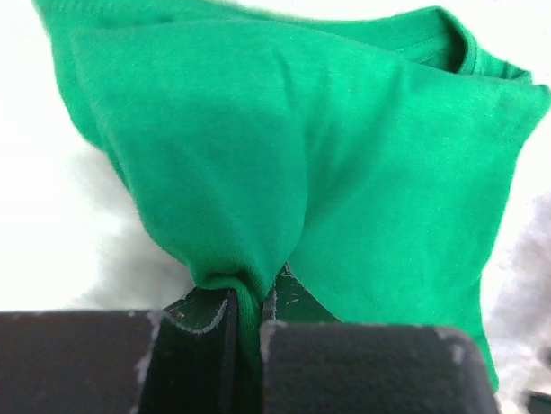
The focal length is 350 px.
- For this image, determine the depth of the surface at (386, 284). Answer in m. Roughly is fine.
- 0.20 m
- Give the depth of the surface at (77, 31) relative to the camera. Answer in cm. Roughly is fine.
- 12 cm
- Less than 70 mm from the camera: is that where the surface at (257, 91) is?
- nope
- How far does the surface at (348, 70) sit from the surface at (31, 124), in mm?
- 131 mm
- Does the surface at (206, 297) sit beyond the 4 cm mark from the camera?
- yep
